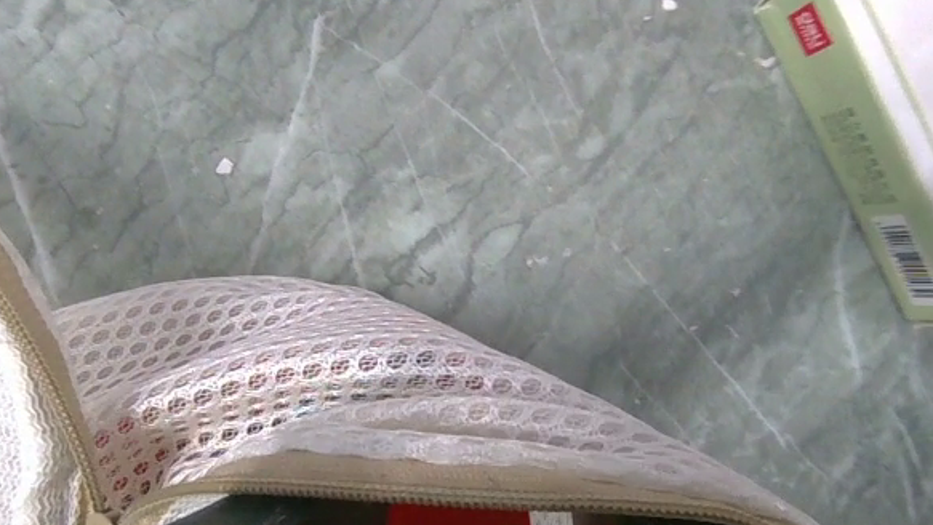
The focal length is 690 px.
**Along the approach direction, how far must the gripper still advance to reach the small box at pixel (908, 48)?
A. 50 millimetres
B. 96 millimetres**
B. 96 millimetres

